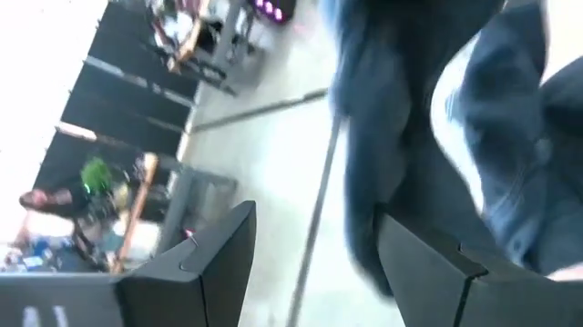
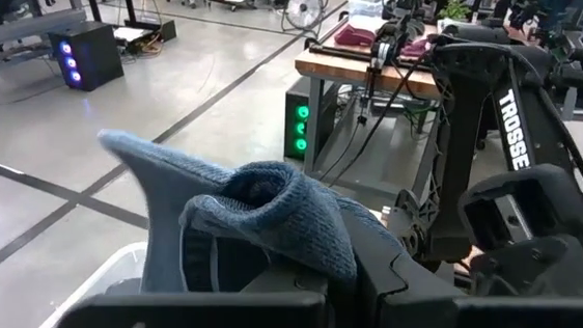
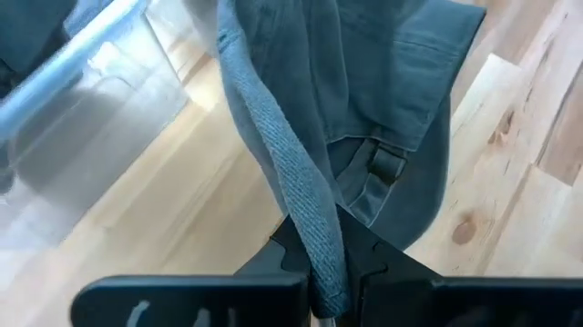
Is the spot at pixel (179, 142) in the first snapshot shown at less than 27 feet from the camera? yes
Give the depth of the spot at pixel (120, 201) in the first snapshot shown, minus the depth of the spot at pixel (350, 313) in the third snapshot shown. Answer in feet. 8.4
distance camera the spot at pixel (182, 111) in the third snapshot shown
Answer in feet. 1.1
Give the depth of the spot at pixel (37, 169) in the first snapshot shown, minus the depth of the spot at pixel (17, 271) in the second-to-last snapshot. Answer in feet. 5.9
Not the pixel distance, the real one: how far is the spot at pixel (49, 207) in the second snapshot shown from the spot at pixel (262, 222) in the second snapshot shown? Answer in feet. 7.3
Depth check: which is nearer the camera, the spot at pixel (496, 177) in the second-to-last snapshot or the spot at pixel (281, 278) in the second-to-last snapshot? spot at pixel (281, 278) in the second-to-last snapshot
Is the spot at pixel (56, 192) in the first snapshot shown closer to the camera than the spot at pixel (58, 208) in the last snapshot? no
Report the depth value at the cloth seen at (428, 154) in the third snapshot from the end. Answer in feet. 0.4
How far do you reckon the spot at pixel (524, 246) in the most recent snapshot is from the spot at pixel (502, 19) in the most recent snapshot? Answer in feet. 0.9
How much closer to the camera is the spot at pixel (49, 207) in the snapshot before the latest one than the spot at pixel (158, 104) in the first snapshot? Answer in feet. 8.9
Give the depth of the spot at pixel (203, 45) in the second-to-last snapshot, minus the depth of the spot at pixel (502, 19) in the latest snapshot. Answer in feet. 12.2
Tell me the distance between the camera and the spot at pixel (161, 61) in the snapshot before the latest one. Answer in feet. 11.8
